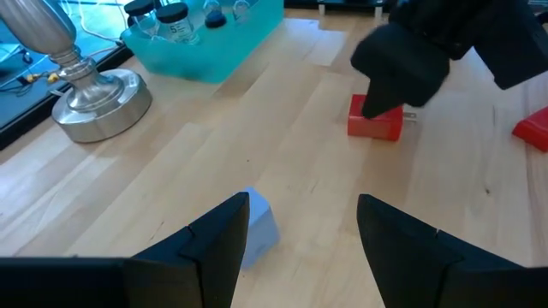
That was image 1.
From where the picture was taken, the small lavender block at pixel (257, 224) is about 8 inches away.
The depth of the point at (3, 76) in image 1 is 94 inches.
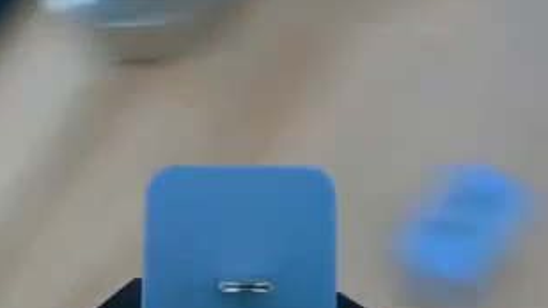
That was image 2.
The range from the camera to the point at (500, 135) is 12 inches.
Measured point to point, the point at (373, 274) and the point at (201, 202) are 8 inches apart.
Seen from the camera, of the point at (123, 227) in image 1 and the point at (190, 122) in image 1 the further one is the point at (190, 122) in image 1.
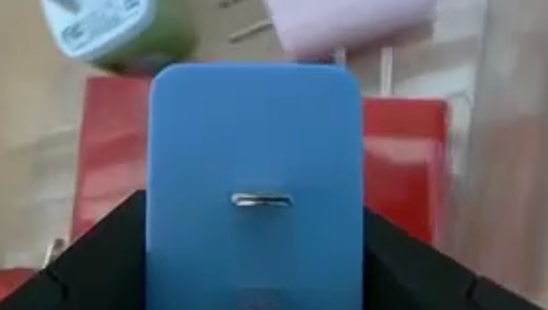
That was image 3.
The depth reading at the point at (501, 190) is 8 inches.
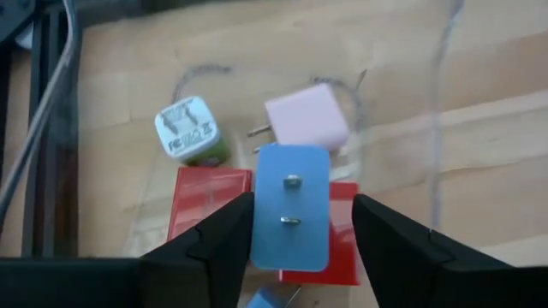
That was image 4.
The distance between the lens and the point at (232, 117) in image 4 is 8 inches.
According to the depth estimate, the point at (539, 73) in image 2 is 12 inches from the camera.
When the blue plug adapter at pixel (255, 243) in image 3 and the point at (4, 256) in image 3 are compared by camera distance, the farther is the point at (4, 256) in image 3.
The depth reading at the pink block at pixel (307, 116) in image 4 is 7 inches.
